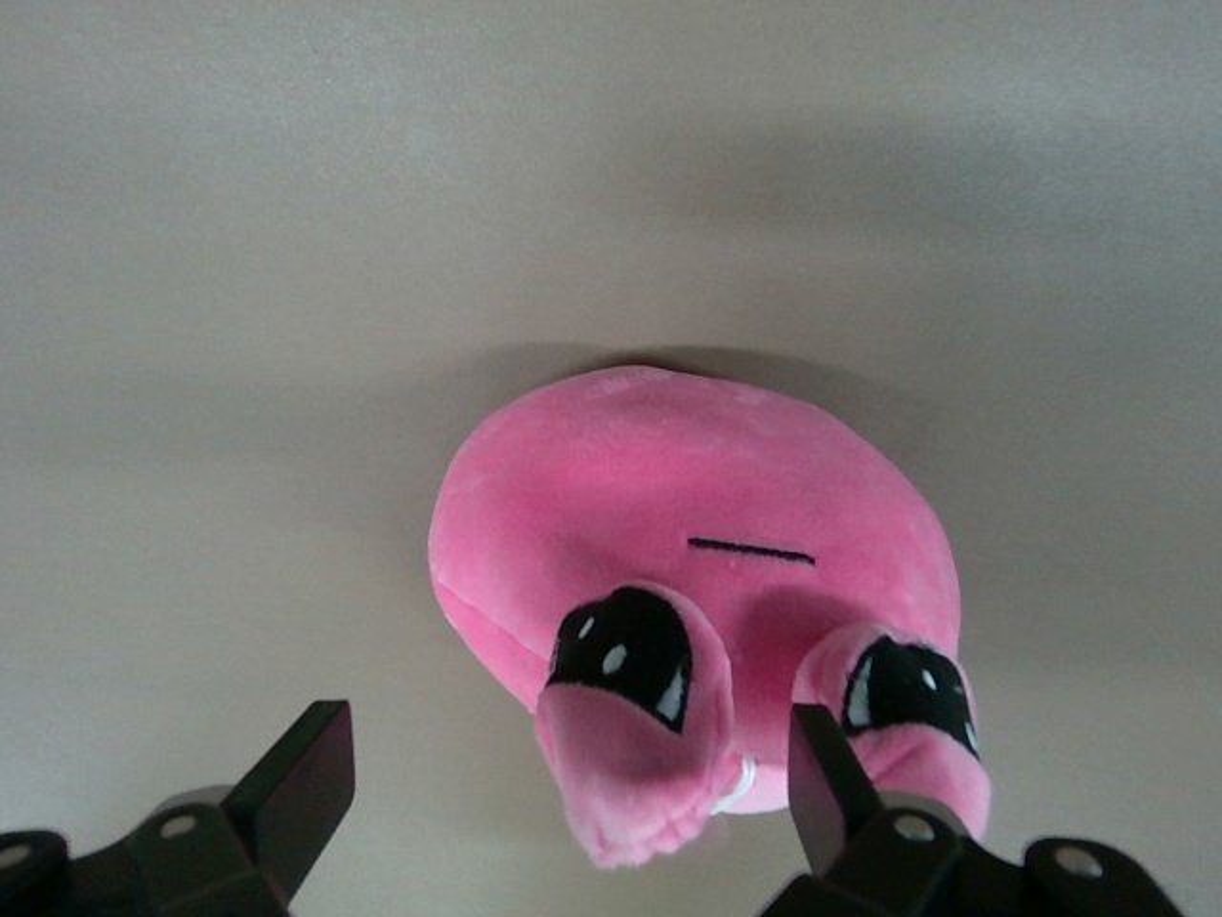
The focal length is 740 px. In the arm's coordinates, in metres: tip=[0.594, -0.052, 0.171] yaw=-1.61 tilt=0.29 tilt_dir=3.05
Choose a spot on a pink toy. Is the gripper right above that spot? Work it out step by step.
Pink toy: pixel (676, 554)
Going straight down, the gripper lands at: (570, 746)
Error right in the image ≈ 0.026 m
Error up in the image ≈ 0.020 m
Image right, in the arm's axes = (cos(yaw), sin(yaw)) = (cos(-1.61), sin(-1.61)) = (-0.039, -0.999)
Image up, in the arm's axes = (-sin(yaw), cos(yaw)) = (0.999, -0.039)
Move = error right × image right + error up × image up = 0.026 × (-0.039, -0.999) + 0.020 × (0.999, -0.039) = (0.019, -0.027) m
New position = tip + move = (0.594, -0.052) + (0.019, -0.027) = (0.613, -0.079) m
Distance to move = √(0.019² + (-0.027)²) = 0.033 m
Lined up (within 0.02 m)? 0.033 ≥ 0.02, so no
